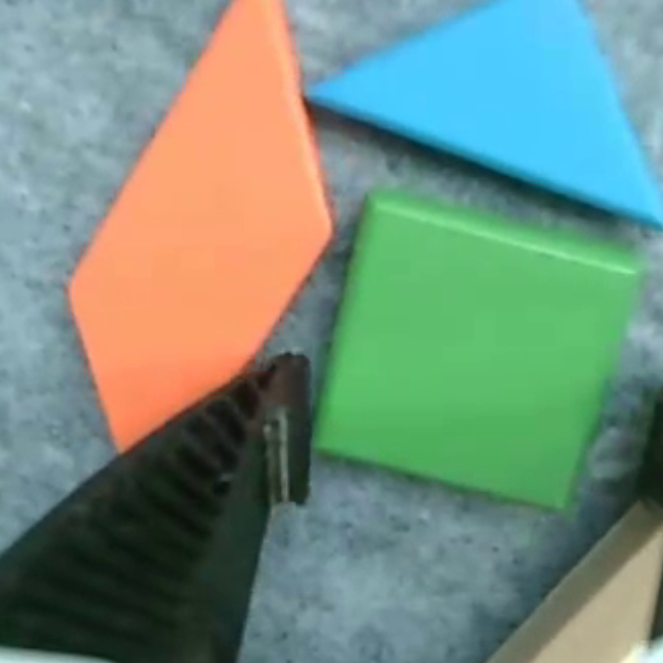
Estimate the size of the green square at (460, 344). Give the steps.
Real size ≈ 3.5 cm
Edges: (339, 315), (607, 381)
Size in pixels = √((607 - 339)² + (381 - 315)²) = 276 px
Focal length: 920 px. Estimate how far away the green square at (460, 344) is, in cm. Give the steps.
Distance from the camera = focal length · real size / size in pixels = 920 · 3.5 / 276 = 11.7 cm
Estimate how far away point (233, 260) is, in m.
0.116
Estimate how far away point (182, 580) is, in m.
0.085
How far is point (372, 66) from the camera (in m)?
0.110
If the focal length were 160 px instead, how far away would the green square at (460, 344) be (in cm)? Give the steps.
Distance from the camera = focal length · real size / size in pixels = 160 · 3.5 / 276 = 2.0 cm
